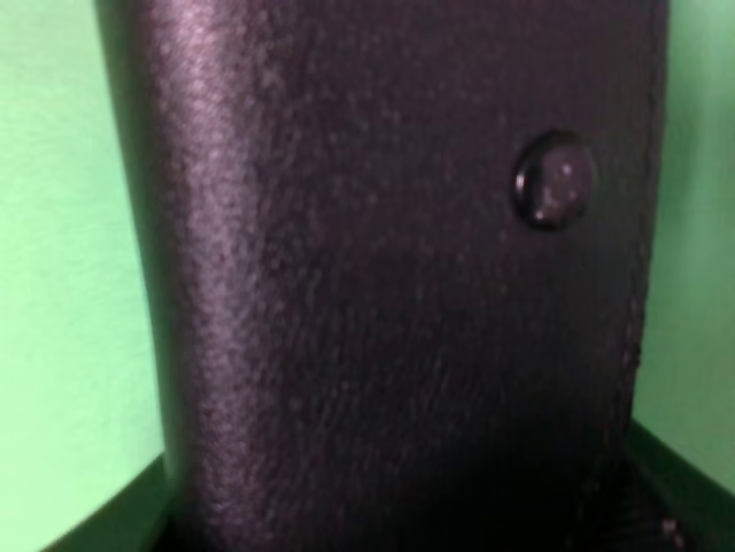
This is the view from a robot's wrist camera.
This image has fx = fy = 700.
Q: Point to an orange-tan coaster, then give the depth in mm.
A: not visible
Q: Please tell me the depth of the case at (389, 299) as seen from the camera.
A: 68 millimeters
